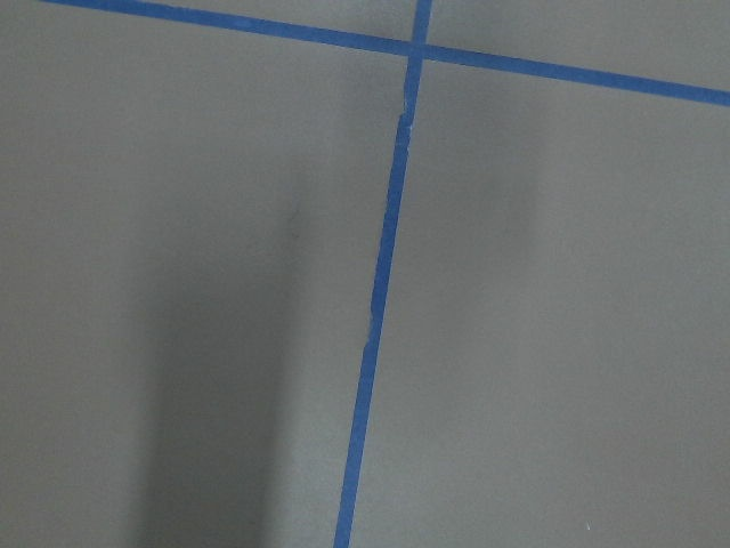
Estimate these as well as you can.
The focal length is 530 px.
> Guess how far point (x=227, y=122) is from the lens. I need it in centimetres. Digits only.
35.9
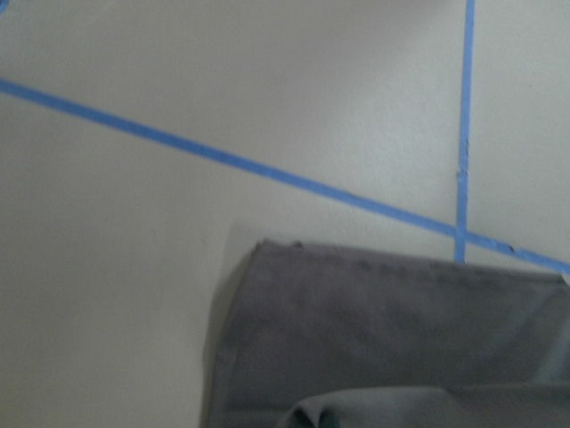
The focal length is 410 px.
> Guess how far point (x=26, y=92) is from the lens. I need it in centimetres. Digits only.
29.8
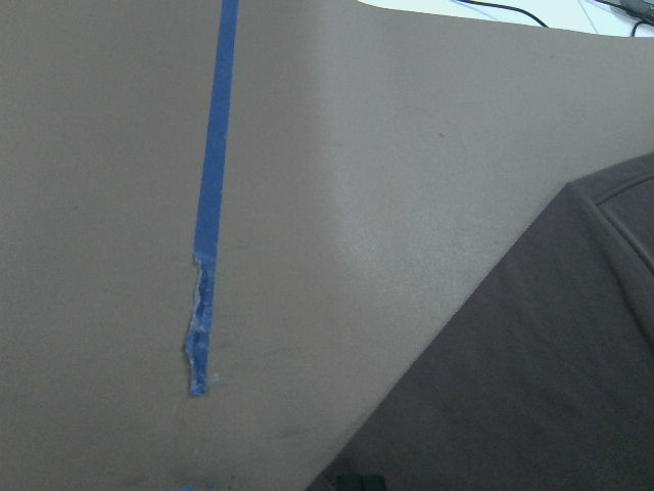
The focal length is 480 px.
> Guess how far point (x=601, y=163) is from the lens. I need it in centimetres. Digits only.
27.3
